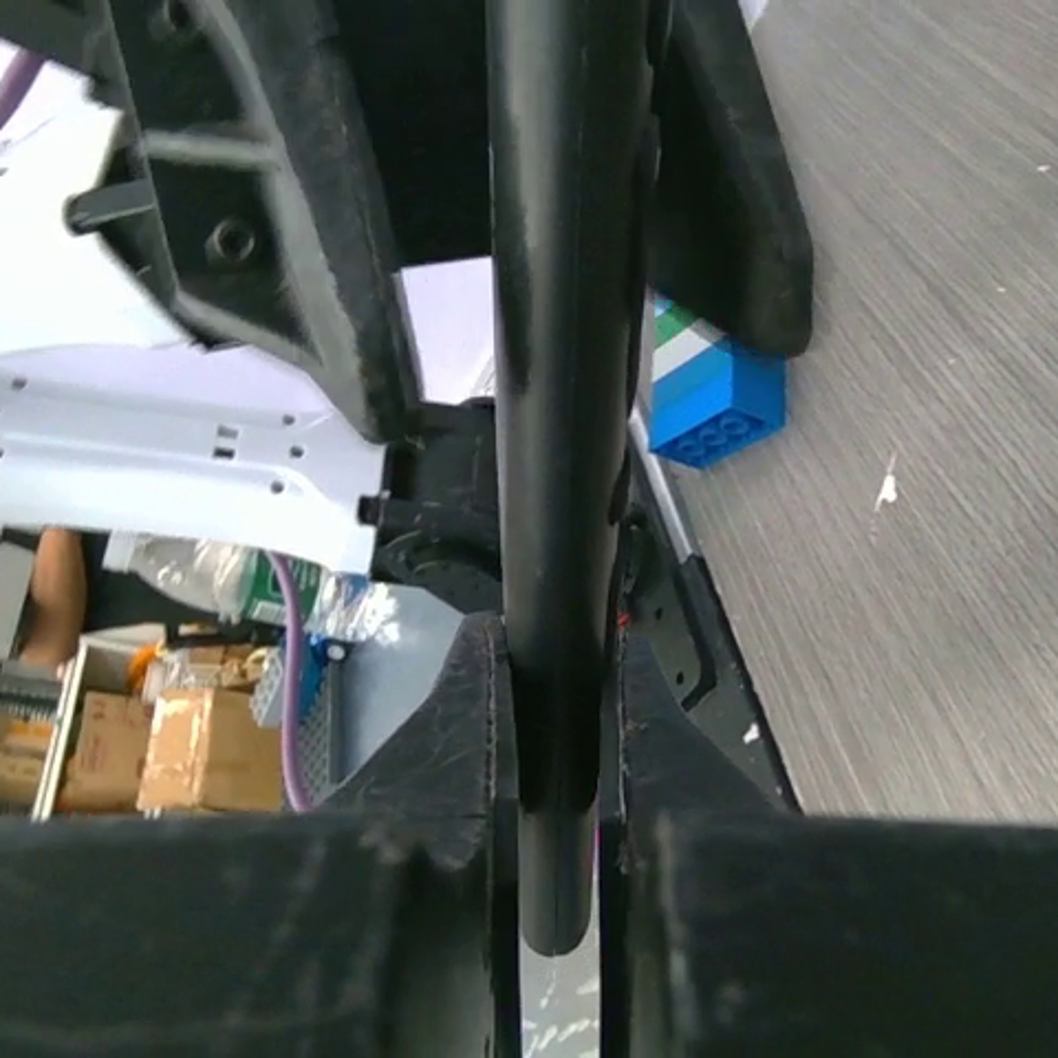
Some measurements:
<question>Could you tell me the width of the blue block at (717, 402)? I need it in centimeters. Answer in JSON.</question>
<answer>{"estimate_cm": 4.8}</answer>
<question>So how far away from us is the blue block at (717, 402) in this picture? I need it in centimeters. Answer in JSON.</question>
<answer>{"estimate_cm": 43.1}</answer>
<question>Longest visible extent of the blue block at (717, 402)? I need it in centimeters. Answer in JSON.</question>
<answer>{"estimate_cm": 7.0}</answer>
